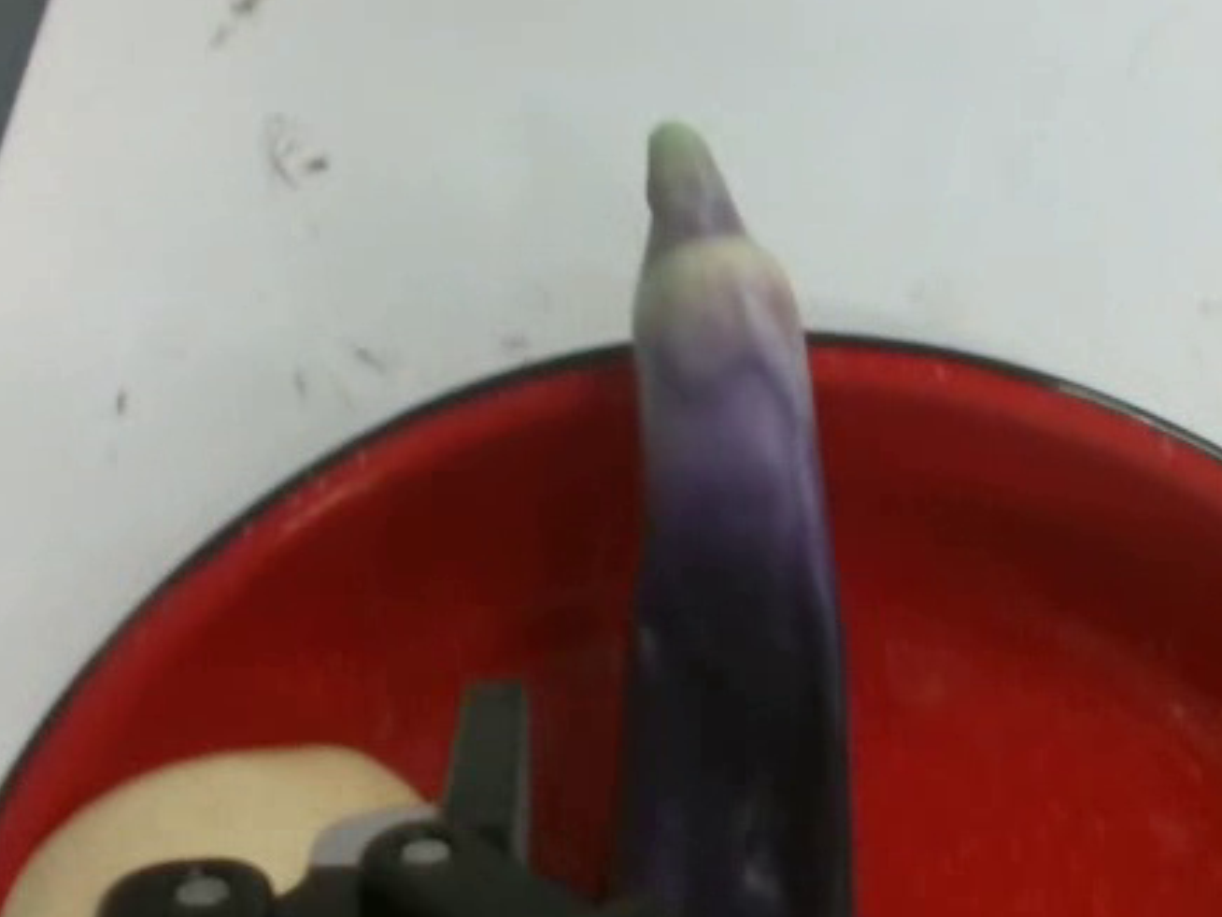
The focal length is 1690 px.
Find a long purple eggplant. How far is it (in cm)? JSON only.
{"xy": [732, 825], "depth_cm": 21.3}
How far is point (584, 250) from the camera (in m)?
0.301
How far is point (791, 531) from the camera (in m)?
0.214
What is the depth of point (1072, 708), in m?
0.256
